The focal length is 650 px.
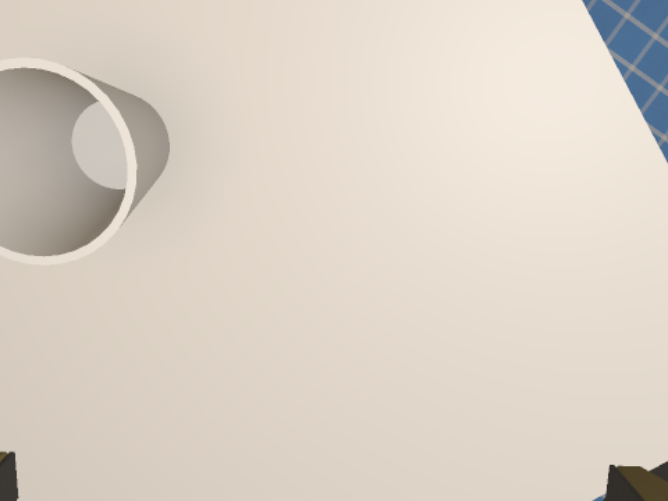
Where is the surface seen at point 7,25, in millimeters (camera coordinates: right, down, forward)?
(-144, -99, 280)

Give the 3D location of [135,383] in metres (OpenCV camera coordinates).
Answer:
(-0.099, 0.066, 0.321)

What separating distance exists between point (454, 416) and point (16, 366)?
0.722 ft

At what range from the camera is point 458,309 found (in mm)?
315

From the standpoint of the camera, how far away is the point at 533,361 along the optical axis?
12.70 inches

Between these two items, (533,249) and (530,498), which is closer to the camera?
(533,249)

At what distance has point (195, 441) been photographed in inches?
12.96

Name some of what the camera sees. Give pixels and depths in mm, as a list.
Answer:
- cup [43,159]: 265 mm

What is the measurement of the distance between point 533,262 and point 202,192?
0.16 m

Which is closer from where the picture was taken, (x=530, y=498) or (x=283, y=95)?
(x=283, y=95)

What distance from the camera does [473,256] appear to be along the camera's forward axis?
31.0cm

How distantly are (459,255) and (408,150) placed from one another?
0.06 m

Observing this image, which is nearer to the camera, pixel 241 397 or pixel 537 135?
pixel 537 135

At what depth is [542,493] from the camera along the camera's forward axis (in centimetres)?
34.0

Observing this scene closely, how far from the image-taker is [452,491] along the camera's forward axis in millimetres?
339

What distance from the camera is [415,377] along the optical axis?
323mm

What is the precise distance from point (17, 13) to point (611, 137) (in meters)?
0.27

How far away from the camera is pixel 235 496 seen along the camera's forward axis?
337 mm
